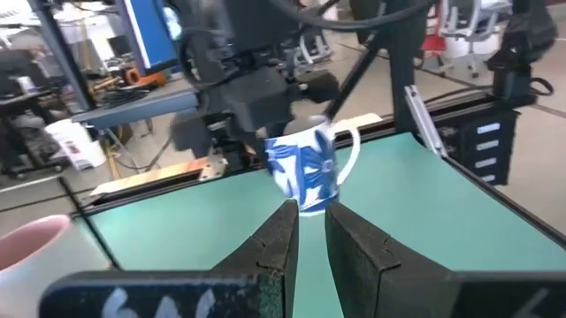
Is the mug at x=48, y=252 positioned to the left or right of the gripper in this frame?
left
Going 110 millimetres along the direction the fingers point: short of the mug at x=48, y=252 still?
Yes
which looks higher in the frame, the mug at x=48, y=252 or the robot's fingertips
The robot's fingertips
